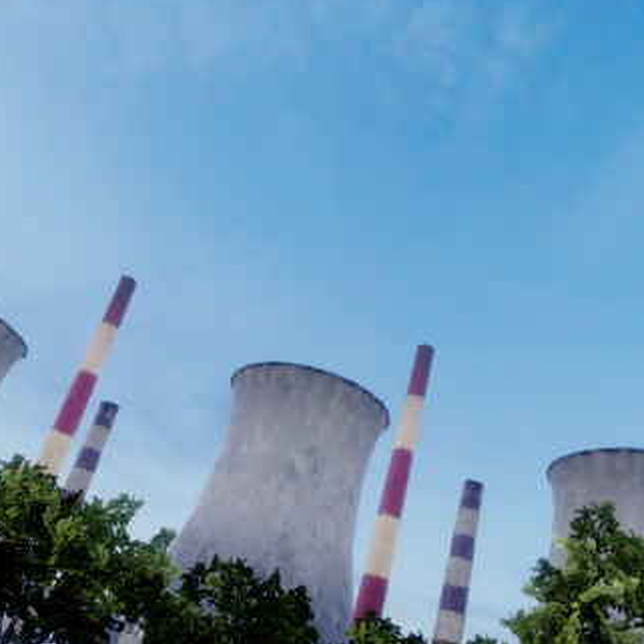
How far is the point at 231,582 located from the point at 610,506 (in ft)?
32.9

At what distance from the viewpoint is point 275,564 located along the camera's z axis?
7308 centimetres

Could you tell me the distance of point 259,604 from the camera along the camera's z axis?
15044 millimetres

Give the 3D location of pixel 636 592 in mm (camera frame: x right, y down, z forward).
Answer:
(7090, 6234, 13716)

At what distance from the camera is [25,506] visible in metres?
18.2

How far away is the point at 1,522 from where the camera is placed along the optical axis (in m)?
16.5

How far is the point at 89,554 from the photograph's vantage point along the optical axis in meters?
17.3

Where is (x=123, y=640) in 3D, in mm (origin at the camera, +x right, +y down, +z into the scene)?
(-3491, 5683, 10393)

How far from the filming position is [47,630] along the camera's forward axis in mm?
17314

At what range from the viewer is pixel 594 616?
13.8m

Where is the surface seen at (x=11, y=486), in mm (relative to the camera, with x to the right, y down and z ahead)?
(-8408, 4622, 16647)

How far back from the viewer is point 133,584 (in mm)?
18075

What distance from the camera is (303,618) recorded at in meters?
15.7

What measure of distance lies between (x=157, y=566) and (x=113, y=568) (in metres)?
2.30
